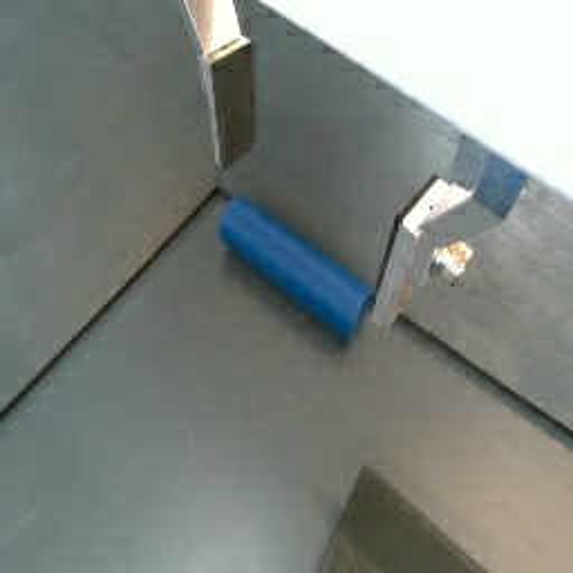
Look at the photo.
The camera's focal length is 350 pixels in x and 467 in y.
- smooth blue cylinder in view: true
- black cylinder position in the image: no black cylinder in this image
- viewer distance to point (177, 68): 370 millimetres
